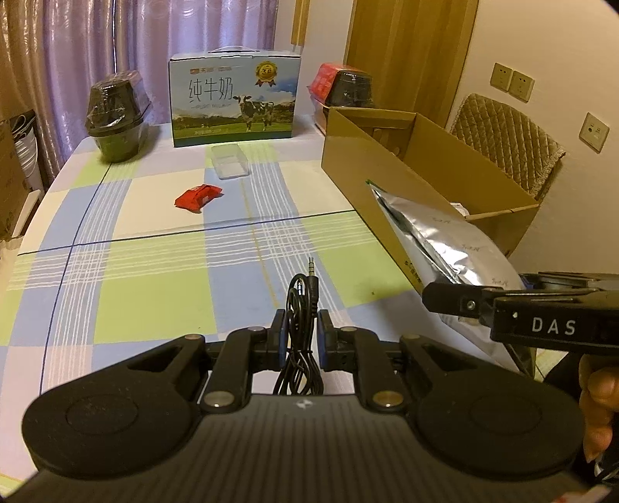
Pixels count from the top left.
- distance camera to the spot at <246, 321>: 298mm
- closer to camera (the spot at <301, 240> vs the spot at <154, 278>): the spot at <154, 278>
- measured depth of the spot at <189, 318>: 290mm
- the spot at <455, 305> depth (from camera): 142mm
